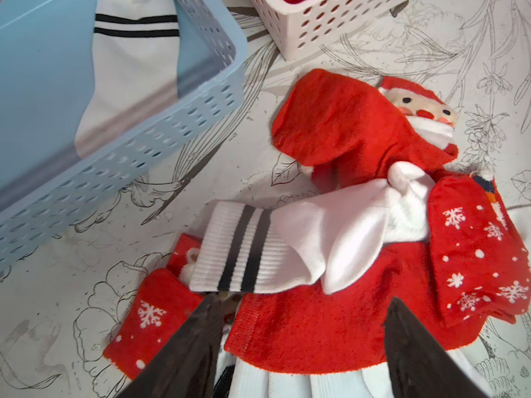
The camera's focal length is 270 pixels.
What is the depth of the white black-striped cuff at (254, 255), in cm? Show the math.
Actual size ≈ 6.5 cm
Opposite edges: (254, 292), (255, 208)
Apparent size = √((255 - 254)² + (292 - 208)²) = 84 px
Distance = focal length · actual size / apparent size = 270 · 6.5 / 84 = 20.9 cm
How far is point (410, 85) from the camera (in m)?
0.266
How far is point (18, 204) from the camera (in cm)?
15.7
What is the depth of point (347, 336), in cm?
18.0
